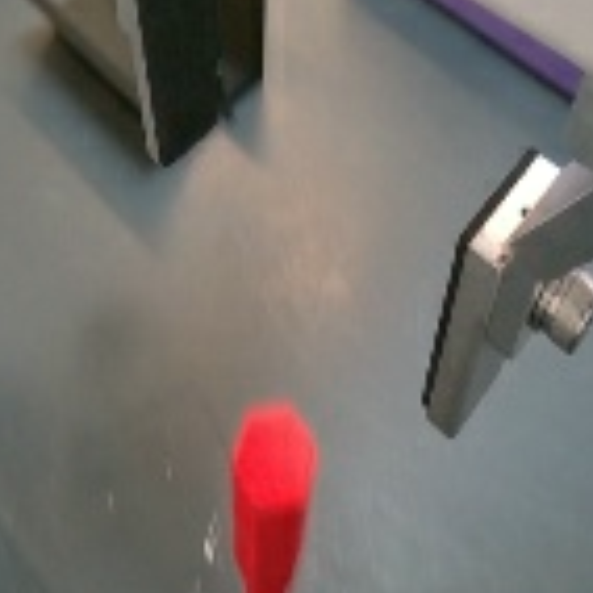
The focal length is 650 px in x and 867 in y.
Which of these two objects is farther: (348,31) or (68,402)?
(348,31)

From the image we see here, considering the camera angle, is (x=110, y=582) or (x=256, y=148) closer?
(x=110, y=582)

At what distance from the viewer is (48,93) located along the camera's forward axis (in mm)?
375

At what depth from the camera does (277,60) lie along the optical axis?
402 millimetres

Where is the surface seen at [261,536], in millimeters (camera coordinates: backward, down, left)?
(-169, 48, 9)

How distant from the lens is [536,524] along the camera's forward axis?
272 mm

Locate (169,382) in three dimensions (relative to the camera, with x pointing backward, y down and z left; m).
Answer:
(-0.292, 0.029, 0.058)

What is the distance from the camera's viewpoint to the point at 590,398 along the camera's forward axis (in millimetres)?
303

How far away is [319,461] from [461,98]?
0.203 meters

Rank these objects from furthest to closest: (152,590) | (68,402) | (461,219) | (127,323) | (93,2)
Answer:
(93,2) > (461,219) > (127,323) > (68,402) > (152,590)

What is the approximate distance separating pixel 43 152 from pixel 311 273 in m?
0.155

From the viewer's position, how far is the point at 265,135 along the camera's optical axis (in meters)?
0.371

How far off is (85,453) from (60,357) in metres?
0.041

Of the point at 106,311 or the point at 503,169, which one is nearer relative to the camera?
the point at 106,311

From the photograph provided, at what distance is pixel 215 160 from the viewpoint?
14.14 inches

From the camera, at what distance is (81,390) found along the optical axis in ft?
0.939

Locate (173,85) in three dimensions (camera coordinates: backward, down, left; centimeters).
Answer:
(-15.9, -3.8, 3.0)

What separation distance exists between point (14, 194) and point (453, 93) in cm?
25.1

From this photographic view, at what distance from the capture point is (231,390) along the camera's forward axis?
0.292 metres

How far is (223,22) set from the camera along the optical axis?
38.4cm

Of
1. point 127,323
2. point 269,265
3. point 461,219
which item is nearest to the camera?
point 127,323

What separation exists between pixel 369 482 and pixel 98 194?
180mm

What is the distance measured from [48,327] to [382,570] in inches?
6.79
